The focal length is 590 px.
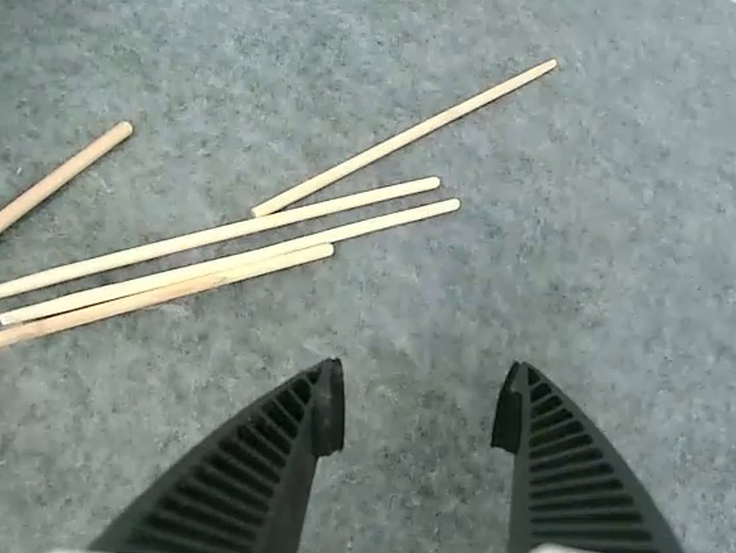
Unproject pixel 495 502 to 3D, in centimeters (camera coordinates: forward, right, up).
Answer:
(24.5, 5.2, -9.3)

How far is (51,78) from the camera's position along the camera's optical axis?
244mm

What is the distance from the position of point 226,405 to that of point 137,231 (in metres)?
0.077

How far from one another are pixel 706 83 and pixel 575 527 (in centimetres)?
35.8

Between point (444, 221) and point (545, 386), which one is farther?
point (444, 221)

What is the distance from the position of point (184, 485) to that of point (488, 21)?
294mm

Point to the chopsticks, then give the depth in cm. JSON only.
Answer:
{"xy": [210, 239], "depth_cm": 23.7}

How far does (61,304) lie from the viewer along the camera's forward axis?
0.219 meters

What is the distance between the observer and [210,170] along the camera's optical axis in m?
0.249

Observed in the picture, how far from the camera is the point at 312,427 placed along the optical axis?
0.117 metres

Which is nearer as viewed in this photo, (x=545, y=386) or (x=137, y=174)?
(x=545, y=386)

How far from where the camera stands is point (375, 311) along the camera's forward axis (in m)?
0.251

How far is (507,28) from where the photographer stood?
320mm

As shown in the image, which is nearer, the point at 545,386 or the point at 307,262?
the point at 545,386

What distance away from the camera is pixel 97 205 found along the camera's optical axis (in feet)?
0.771

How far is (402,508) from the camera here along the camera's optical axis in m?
0.232

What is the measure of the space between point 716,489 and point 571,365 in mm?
93

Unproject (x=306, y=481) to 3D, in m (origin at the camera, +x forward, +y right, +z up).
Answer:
(0.112, -0.012, -0.038)
